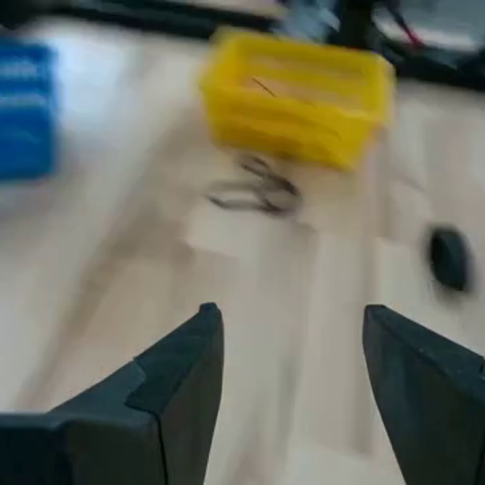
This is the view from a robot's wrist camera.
**Question:** tcp to the yellow basket @ 276,105 along the approach axis, how far
**Answer:** Measured along the approach axis, the fingertips are short of the yellow basket @ 276,105 by 25.5 cm.

